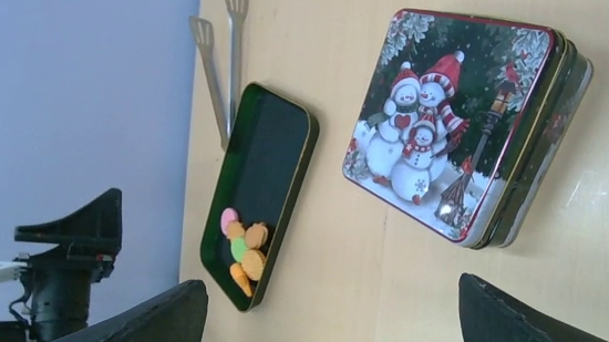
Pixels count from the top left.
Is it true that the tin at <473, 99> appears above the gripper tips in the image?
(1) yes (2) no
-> 1
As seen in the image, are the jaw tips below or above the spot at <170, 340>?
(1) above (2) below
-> 1
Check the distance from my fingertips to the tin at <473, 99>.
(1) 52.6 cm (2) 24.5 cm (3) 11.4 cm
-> 2
